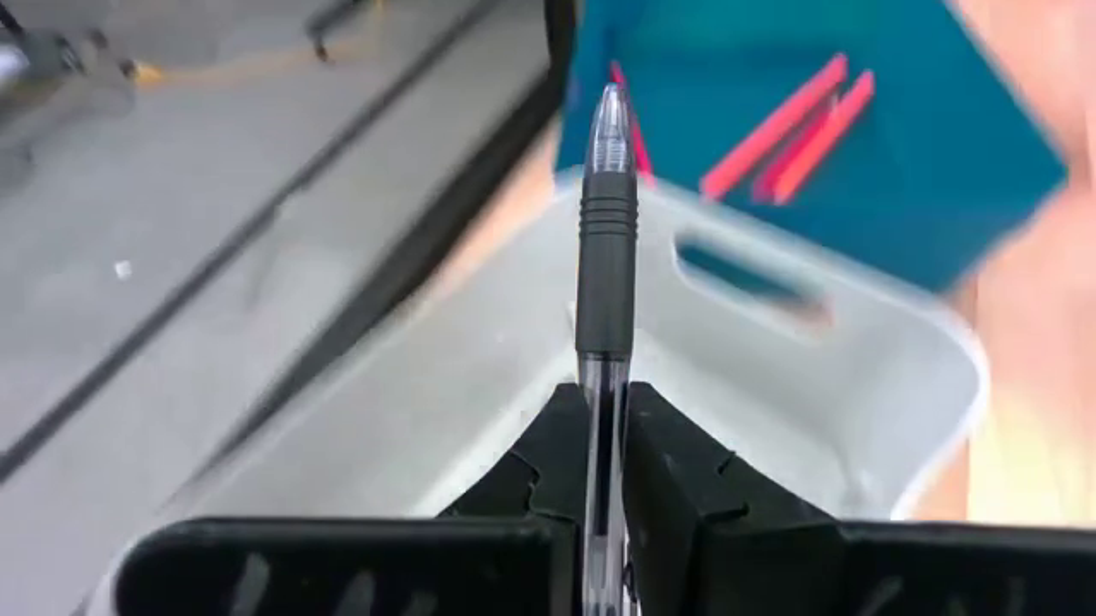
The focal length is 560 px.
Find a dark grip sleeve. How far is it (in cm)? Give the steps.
Pixel: (610, 206)
Edge pixels: (603, 353), (610, 173)
Size in pixels = √((610 − 603)² + (353 − 173)²) = 180 px
Physical size ≈ 3.4 cm
Distance from the camera = focal length × physical size / size in pixels = 560 × 3.4 / 180 = 10.6 cm
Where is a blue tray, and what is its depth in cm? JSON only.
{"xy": [942, 170], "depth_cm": 26.9}
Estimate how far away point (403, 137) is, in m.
1.830
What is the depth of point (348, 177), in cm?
172.9
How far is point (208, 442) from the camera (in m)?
1.208
